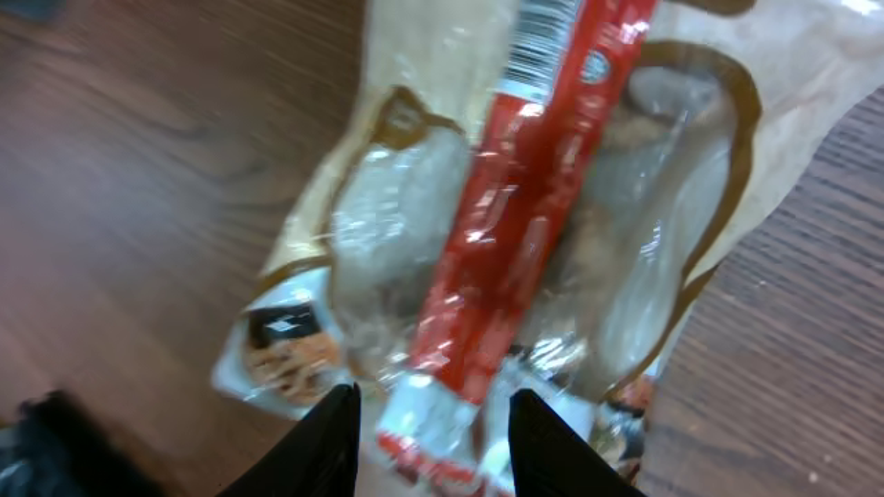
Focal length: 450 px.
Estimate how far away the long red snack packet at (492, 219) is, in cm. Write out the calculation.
Real size ≈ 2.8 cm
Edges: (459, 208), (554, 241)
Size in pixels = √((554 - 459)² + (241 - 208)²) = 101 px
Depth = focal length · real size / size in pixels = 450 · 2.8 / 101 = 12.5 cm
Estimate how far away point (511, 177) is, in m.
0.121
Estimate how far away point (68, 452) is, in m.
0.258
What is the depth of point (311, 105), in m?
0.186
